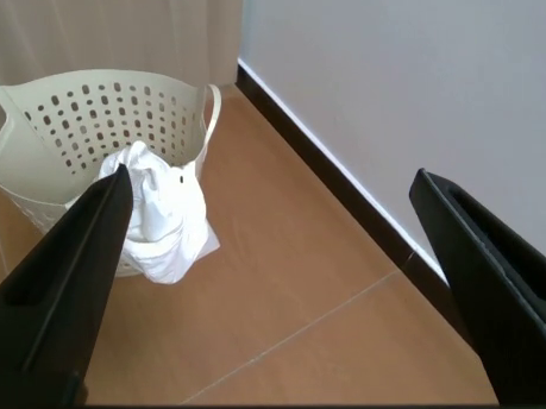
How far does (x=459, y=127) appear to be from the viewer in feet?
2.35

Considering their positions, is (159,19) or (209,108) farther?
(159,19)

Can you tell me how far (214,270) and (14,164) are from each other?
0.48 meters

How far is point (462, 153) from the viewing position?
736 millimetres

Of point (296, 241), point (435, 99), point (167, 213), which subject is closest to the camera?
point (167, 213)

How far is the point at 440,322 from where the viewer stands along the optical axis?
911 mm

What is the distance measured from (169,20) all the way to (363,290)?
860mm

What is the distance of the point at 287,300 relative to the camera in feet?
2.92

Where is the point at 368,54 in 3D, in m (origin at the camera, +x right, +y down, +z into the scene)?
(0.198, -0.316, 0.822)

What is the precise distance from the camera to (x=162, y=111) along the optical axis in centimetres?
86.8

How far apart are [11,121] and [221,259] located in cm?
53.5

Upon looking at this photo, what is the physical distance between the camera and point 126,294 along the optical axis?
843mm

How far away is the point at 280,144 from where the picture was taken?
3.884 feet

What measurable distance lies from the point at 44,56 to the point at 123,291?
0.59 metres

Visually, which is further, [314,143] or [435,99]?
[314,143]

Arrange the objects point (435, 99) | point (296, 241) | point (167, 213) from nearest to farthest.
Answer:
point (167, 213) < point (435, 99) < point (296, 241)

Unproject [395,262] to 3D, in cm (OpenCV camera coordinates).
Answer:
(30.1, 14.4, 98.0)

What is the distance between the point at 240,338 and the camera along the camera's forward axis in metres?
0.82

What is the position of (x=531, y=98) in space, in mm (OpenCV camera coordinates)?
(389, -161, 606)

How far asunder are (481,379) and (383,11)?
0.78 meters

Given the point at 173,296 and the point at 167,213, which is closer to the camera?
the point at 167,213

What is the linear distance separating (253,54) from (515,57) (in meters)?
0.75

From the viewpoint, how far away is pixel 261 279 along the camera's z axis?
910 millimetres
